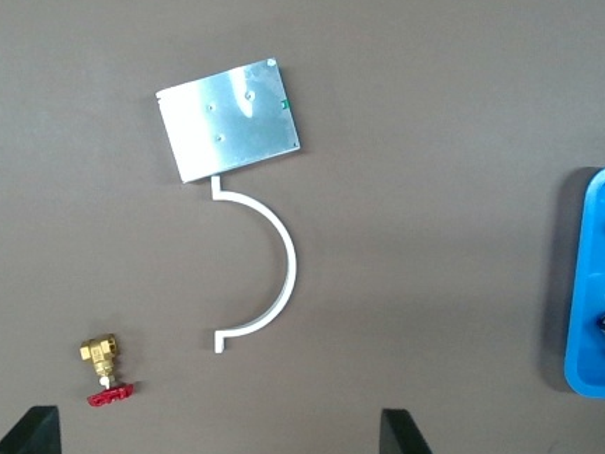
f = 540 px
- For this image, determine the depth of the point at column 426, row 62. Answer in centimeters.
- 61.8cm
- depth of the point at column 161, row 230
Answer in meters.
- 0.608m
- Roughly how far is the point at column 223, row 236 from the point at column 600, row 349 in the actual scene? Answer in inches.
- 18.1in
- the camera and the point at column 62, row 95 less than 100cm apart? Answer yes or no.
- yes
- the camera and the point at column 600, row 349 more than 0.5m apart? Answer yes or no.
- yes
